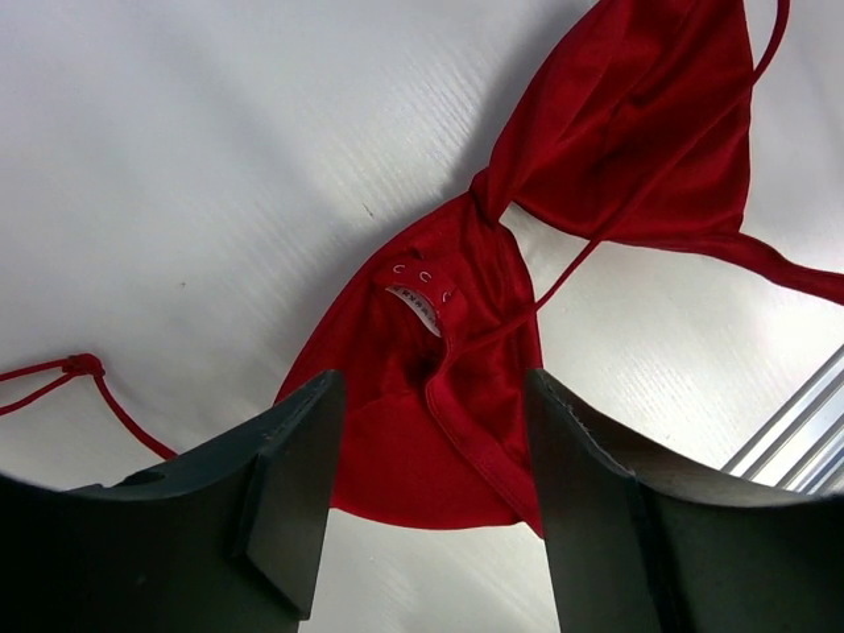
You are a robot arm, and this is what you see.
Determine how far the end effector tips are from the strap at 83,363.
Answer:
approx. 15.3 cm
